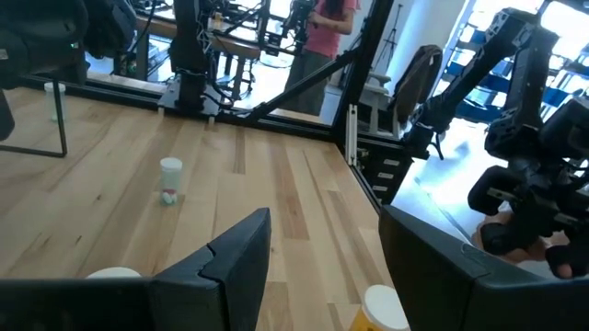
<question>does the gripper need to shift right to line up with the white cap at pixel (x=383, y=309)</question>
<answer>yes</answer>
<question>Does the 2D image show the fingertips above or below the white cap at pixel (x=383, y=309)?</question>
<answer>above</answer>
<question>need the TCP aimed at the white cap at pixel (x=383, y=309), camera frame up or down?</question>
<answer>down</answer>
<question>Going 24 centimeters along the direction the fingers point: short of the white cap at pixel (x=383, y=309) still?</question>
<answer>no</answer>
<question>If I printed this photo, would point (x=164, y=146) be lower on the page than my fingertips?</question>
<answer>no</answer>
